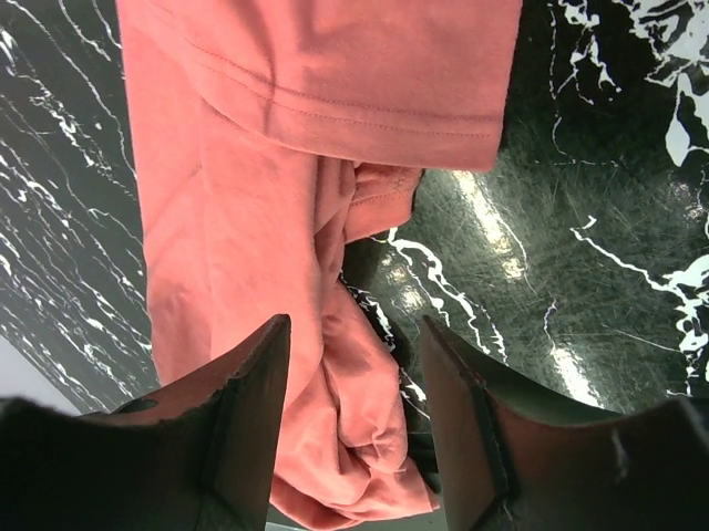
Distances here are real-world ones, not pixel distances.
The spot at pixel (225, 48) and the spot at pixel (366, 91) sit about 6.1cm from each other.
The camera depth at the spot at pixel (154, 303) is 33.4cm.
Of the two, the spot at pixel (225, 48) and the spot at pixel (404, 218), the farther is the spot at pixel (404, 218).
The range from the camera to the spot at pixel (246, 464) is 9.3cm.
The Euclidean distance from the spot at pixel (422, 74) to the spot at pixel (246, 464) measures 13.9cm.
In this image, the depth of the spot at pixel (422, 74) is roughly 15.7cm.
